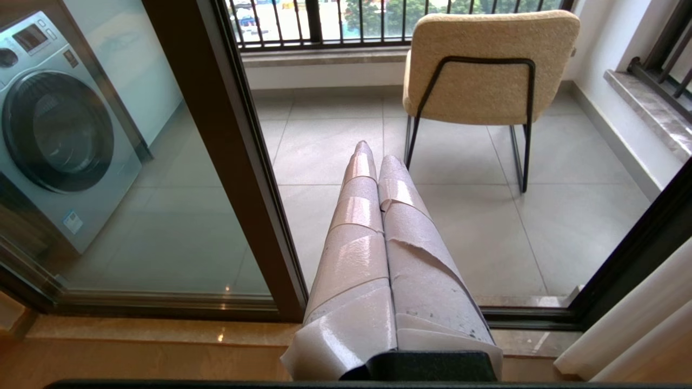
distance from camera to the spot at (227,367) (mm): 1150
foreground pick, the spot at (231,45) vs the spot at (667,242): spot at (231,45)
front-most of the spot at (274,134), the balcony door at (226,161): balcony door at (226,161)
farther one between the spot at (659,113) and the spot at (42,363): spot at (659,113)
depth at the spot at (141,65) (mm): 562
